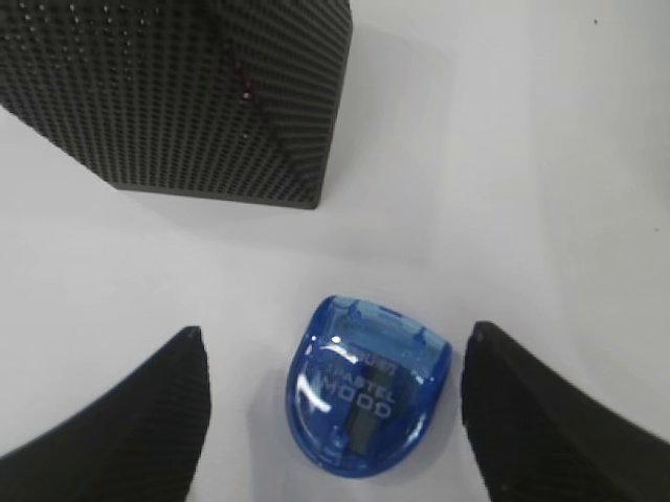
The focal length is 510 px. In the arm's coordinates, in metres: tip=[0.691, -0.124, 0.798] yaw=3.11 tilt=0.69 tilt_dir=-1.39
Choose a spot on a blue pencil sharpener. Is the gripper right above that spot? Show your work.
Blue pencil sharpener: pixel (366, 386)
Spot straight below the gripper: (337, 340)
Offset right in the image ≈ 0.007 m
Offset up in the image ≈ -0.011 m
Image right, in the arm's axes = (cos(yaw), sin(yaw)) = (cos(3.11), sin(3.11)) = (-1.000, 0.032)
Image up, in the arm's axes = (-sin(yaw), cos(yaw)) = (-0.032, -1.000)
Move = offset right × image right + offset up × image up = 0.007 × (-1.000, 0.032) + (-0.011) × (-0.032, -1.000) = (-0.007, 0.011) m
Goal = tip + move = (0.691, -0.124) + (-0.007, 0.011) = (0.684, -0.113) m
Distance to move = √((-0.007)² + 0.011²) = 0.013 m
Lined up (within 0.02 m)? 0.013 < 0.02, so yes
